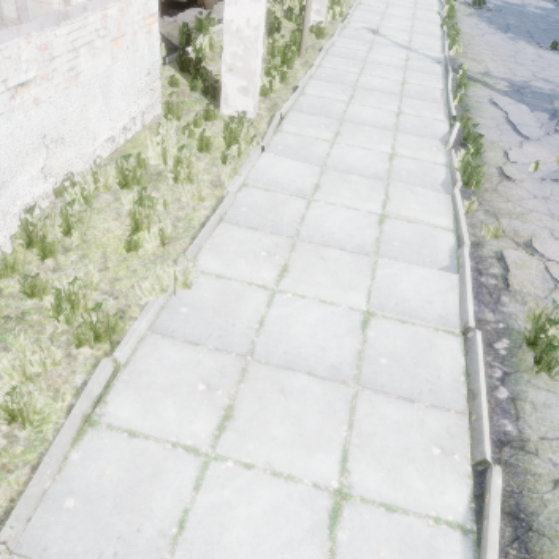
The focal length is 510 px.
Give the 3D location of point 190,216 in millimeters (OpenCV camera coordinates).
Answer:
(-1108, -811, 6332)

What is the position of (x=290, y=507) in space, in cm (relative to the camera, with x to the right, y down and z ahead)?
(8, 161, 370)

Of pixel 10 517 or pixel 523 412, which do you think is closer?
pixel 10 517

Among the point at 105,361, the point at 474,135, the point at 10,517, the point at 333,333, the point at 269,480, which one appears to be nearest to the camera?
the point at 10,517

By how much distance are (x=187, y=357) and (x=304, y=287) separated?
1551 millimetres

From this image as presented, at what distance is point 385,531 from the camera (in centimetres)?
364

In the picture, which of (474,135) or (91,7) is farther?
(474,135)

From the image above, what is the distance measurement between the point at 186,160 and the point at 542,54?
521 inches

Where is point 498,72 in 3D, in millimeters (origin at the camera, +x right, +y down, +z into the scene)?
(5699, -5430, 12831)

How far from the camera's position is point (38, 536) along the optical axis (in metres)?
3.39

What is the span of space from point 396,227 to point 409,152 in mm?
2418

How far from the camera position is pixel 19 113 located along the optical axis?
5.28m

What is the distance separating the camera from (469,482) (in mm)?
3987

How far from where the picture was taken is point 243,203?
6683 millimetres

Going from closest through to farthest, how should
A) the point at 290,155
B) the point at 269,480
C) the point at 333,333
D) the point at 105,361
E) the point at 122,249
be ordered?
the point at 269,480 < the point at 105,361 < the point at 333,333 < the point at 122,249 < the point at 290,155

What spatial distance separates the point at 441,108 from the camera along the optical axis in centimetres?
1028

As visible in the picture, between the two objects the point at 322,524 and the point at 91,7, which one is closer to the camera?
the point at 322,524

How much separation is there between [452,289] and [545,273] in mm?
1444

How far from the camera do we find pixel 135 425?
160 inches

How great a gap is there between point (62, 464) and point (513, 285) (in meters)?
4.93

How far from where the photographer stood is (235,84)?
851 cm

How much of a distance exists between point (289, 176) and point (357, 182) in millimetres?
1028

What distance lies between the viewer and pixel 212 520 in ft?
11.7
